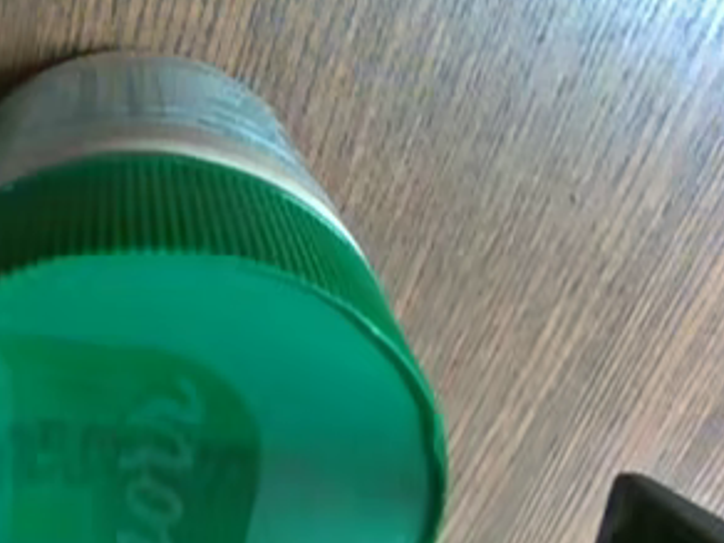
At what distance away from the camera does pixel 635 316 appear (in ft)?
0.654

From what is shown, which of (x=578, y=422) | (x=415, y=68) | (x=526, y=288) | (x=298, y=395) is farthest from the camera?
(x=578, y=422)

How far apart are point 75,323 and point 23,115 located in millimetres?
53

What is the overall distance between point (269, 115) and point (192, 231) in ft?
0.230

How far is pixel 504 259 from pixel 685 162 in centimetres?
4.1

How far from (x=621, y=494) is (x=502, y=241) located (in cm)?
8.6

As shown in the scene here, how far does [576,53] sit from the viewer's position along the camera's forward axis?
0.164m

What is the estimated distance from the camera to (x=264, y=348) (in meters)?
0.078

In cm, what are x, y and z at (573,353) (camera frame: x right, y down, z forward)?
(4.7, 1.8, 20.0)

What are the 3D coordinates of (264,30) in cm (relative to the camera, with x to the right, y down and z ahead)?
(-1.8, -4.4, 14.5)

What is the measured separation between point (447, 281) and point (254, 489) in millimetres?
102

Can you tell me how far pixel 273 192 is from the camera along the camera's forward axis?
89 mm

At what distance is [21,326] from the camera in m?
0.069

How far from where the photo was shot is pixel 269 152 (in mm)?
108

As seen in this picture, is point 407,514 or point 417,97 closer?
point 407,514

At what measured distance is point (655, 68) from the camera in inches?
6.71

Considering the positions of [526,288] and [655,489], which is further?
[526,288]

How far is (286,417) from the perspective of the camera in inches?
3.25

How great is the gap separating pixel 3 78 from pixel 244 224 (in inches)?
3.28

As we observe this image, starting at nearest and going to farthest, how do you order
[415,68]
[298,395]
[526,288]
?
[298,395] → [415,68] → [526,288]

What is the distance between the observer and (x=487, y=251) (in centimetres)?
18.0

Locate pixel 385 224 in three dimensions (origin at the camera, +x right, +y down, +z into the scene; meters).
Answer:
(0.004, -0.010, 0.171)

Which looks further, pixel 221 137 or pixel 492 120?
pixel 492 120
